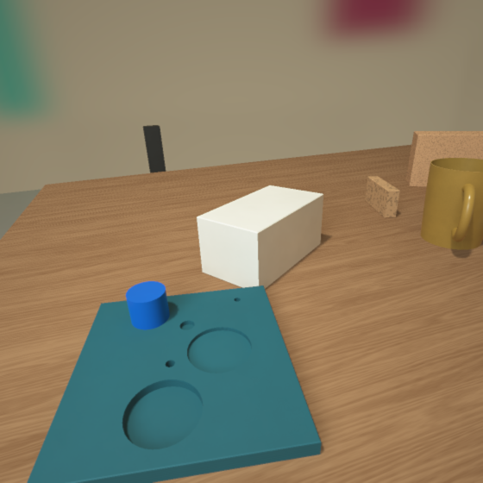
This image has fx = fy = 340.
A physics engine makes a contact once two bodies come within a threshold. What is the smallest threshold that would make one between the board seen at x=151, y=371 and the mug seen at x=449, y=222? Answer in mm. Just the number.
212
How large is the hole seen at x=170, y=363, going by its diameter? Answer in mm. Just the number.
7
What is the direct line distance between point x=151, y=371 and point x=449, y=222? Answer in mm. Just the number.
351
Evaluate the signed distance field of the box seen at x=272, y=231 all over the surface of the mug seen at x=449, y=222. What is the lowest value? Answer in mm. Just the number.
125
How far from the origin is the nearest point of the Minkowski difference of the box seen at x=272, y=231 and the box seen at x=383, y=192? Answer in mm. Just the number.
134
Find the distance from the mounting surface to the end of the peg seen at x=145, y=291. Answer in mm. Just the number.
26
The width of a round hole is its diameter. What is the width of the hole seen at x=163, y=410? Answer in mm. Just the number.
47
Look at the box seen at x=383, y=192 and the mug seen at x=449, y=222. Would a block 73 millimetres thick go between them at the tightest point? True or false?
False
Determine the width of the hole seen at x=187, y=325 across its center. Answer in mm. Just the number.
12
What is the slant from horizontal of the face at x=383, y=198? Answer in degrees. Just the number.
89
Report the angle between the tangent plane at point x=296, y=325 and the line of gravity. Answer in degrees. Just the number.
90
